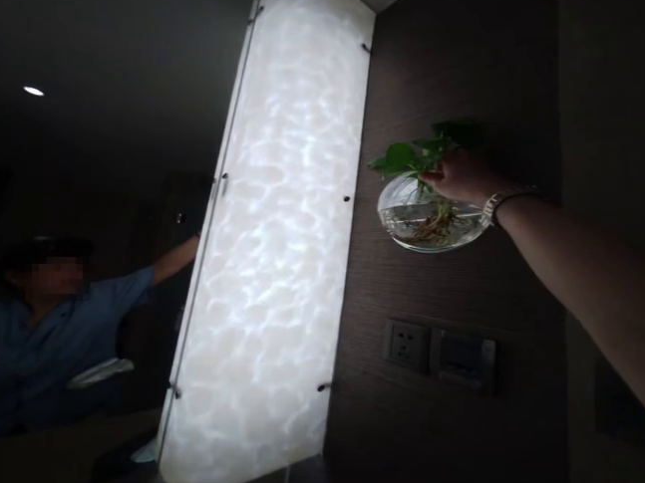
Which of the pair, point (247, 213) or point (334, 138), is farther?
point (334, 138)

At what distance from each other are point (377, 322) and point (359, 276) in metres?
0.116

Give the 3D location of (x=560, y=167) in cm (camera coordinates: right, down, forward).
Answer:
(29.7, -12.4, 39.7)

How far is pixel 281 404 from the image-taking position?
21.33 inches

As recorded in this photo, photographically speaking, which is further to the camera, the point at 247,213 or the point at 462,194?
the point at 247,213

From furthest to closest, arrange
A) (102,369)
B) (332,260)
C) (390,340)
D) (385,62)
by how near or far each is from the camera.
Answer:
(102,369), (385,62), (332,260), (390,340)

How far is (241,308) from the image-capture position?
504mm

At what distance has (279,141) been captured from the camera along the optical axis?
21.79 inches

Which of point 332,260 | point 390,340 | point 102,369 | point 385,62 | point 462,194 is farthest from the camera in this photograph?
point 102,369

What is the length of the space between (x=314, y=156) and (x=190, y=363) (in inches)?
20.53

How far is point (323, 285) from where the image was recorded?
1.990 ft

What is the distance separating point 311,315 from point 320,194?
0.989ft

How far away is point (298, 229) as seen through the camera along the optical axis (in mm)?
573

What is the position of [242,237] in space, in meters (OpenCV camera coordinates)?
(-0.134, -0.010, 0.522)

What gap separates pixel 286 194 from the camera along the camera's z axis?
0.562 meters

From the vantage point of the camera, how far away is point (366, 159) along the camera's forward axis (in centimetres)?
66.6

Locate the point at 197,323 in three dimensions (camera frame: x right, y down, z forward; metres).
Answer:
(-0.205, 0.179, 0.520)

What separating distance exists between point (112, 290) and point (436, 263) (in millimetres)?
980

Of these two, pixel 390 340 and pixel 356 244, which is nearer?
pixel 390 340

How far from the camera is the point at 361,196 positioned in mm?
670

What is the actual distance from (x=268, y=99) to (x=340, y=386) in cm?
71.2

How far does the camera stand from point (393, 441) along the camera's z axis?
479mm

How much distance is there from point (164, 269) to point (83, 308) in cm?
26.6
